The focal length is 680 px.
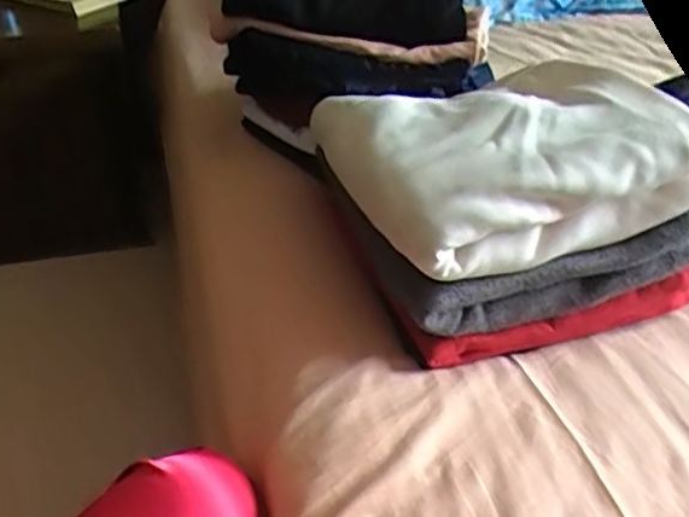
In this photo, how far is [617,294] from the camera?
21.47 inches

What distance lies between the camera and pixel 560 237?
507 millimetres

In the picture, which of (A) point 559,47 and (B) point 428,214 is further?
(A) point 559,47

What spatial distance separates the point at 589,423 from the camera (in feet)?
1.625

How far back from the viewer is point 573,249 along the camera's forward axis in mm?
513

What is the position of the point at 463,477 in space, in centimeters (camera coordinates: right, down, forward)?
(7.9, 14.6, 45.4)

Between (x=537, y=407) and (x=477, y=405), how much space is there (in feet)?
0.143

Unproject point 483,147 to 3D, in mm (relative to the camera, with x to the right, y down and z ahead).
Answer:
(105, -83, 516)

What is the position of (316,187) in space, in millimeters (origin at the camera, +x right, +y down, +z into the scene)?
(-37, -95, 907)

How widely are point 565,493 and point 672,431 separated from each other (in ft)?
0.346

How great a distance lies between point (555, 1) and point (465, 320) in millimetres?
825

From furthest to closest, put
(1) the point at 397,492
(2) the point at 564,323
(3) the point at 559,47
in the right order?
(3) the point at 559,47 > (2) the point at 564,323 > (1) the point at 397,492

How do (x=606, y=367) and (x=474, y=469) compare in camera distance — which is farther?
(x=606, y=367)

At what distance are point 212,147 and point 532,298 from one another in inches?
23.40

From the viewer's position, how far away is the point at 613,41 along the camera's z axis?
1.109m

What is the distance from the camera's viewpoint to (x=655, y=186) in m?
0.498

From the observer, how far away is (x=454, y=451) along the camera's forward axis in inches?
18.44

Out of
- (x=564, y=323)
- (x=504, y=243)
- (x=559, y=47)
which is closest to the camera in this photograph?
(x=504, y=243)

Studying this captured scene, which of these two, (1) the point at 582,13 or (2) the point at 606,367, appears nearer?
(2) the point at 606,367

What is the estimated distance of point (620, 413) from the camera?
50.5cm

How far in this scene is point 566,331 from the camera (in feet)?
1.828

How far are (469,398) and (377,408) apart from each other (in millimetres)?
73

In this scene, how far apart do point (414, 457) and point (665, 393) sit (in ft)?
0.679
